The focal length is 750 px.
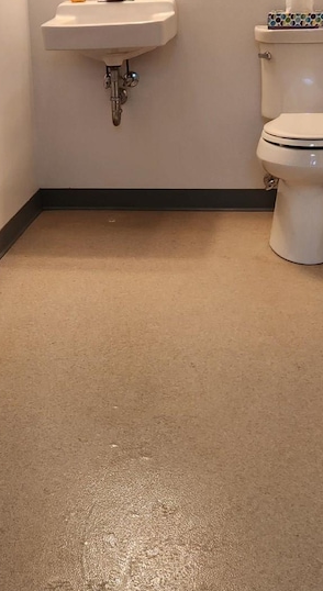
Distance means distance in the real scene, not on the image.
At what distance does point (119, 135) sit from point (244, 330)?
4.60ft

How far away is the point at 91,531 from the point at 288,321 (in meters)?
1.09

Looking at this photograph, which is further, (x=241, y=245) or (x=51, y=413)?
(x=241, y=245)

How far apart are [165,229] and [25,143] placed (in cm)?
72

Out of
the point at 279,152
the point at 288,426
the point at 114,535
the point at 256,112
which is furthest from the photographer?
the point at 256,112

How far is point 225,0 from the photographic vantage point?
309cm

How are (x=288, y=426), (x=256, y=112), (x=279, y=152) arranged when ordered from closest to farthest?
(x=288, y=426) < (x=279, y=152) < (x=256, y=112)

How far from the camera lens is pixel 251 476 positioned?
1691mm

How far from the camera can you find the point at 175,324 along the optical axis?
2404 millimetres

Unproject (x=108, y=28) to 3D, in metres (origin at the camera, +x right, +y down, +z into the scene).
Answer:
(-0.19, -0.96, 2.70)

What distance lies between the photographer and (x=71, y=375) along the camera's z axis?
2146 millimetres

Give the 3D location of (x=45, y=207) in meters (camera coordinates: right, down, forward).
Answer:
(-0.54, -0.42, 3.56)

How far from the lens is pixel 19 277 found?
9.22 ft

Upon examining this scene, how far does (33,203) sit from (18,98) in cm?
49

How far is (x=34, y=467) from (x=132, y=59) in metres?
2.06

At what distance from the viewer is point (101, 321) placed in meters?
2.45

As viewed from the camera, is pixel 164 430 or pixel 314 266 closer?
pixel 164 430

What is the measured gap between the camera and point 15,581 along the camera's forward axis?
1.44 metres

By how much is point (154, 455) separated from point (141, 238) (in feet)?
4.90

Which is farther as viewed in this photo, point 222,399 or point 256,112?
point 256,112

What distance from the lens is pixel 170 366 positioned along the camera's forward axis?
85.3 inches

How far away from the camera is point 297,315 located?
2.43 meters

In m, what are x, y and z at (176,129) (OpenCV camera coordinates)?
(0.07, -0.74, 3.33)
